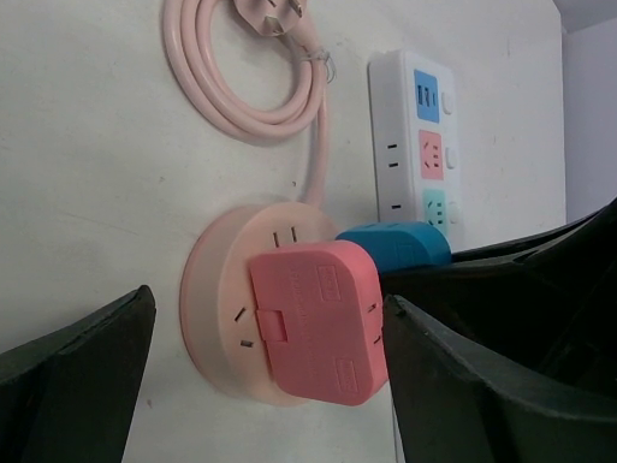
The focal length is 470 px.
Looking at the spot at (599, 16) and the spot at (168, 354), the camera sits closer to the spot at (168, 354).
Of the two, the spot at (265, 427) and the spot at (539, 438), the farther is the spot at (265, 427).
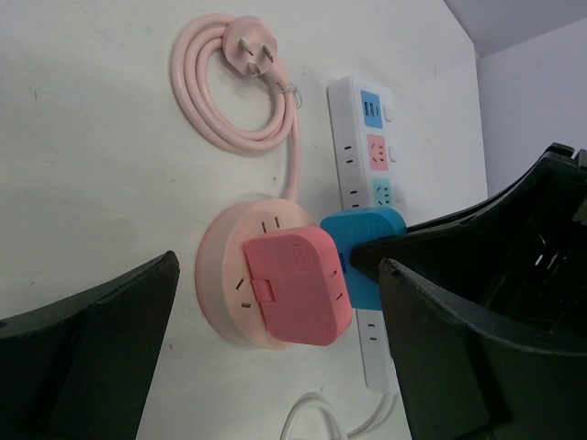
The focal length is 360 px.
Looking at the spot at (110, 230) and the spot at (378, 336), the camera sits closer to the spot at (110, 230).
Of the two, the spot at (573, 164) and the spot at (417, 290), the farther is the spot at (573, 164).
